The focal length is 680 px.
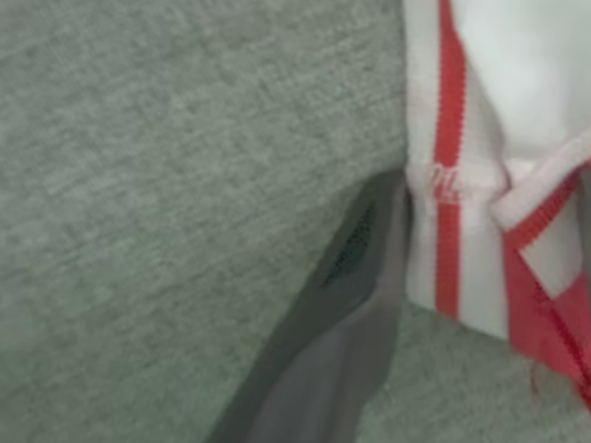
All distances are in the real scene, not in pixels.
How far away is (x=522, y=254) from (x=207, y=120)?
0.047m

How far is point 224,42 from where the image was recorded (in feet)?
0.275

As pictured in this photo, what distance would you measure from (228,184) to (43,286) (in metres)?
0.028

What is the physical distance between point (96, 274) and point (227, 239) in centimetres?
1.8

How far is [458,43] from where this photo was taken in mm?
81

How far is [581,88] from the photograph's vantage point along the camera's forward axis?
85 mm

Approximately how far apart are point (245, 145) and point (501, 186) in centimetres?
3.5

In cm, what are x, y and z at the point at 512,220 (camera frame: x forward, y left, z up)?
(9.4, -3.1, 0.0)

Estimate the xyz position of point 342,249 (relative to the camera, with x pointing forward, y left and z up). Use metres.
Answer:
(0.086, -0.006, -0.003)

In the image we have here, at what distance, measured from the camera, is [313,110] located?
0.086 meters

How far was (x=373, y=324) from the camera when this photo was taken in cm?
7.9

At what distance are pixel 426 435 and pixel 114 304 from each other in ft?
0.162

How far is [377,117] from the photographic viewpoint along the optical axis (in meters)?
0.086

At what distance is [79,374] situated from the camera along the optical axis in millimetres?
106

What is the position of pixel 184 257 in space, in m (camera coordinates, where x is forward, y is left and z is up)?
(0.096, 0.014, -0.004)

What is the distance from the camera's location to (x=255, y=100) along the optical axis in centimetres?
8.7

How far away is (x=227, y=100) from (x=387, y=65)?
0.020 metres

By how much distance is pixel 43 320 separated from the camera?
10.2 centimetres
